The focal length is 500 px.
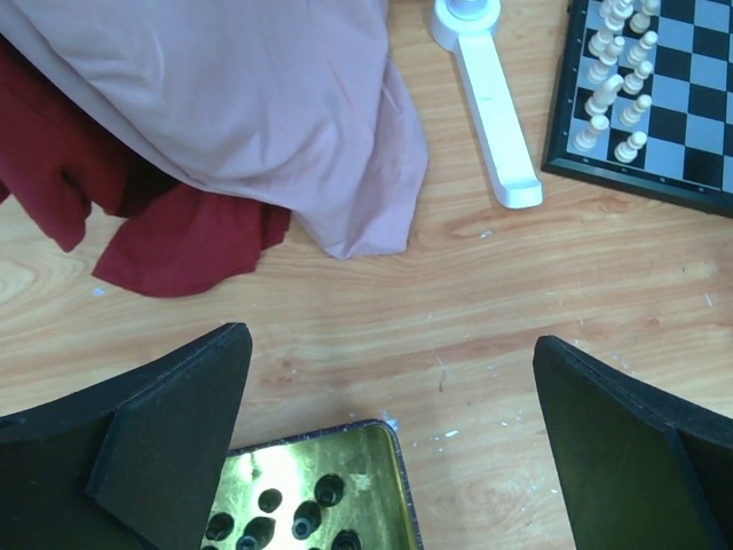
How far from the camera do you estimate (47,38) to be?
0.184 meters

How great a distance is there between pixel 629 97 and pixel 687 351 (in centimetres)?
21.1

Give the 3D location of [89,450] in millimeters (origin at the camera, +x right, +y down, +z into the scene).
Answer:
(-41, 26, 74)

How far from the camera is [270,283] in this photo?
0.370 meters

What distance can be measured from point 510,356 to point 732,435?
0.957 ft

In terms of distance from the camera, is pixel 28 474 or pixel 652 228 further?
pixel 652 228

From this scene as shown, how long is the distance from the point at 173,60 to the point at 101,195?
112mm

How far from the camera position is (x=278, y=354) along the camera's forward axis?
35.6 centimetres

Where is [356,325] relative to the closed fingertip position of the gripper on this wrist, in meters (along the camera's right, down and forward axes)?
(-0.014, 0.017, 0.213)

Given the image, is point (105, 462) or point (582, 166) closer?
point (105, 462)

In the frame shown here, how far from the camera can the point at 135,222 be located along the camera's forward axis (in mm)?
370

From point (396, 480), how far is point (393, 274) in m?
0.145

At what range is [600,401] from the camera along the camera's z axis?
9.8 centimetres

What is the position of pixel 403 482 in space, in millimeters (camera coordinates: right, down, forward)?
(22, 120, 282)

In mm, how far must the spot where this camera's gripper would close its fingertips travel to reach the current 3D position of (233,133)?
171

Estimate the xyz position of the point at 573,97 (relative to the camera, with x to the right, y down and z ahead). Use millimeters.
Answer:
(171, -147, 401)

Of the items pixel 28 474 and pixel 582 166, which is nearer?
pixel 28 474

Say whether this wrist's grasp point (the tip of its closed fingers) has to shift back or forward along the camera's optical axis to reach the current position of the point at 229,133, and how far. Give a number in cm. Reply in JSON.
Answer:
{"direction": "forward", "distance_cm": 11.6}

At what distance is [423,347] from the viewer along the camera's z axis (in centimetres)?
35.8

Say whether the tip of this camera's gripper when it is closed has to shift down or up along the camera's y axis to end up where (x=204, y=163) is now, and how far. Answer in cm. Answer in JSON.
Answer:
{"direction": "up", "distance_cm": 7.9}

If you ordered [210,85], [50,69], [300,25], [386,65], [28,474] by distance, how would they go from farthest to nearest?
[386,65] > [300,25] > [210,85] > [50,69] > [28,474]

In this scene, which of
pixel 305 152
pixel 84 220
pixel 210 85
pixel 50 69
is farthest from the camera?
pixel 305 152

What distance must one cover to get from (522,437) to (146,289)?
0.938ft

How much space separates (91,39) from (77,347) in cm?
23.9

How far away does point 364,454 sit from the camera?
33.1cm

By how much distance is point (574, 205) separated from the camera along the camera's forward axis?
391mm

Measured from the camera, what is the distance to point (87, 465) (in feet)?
0.243
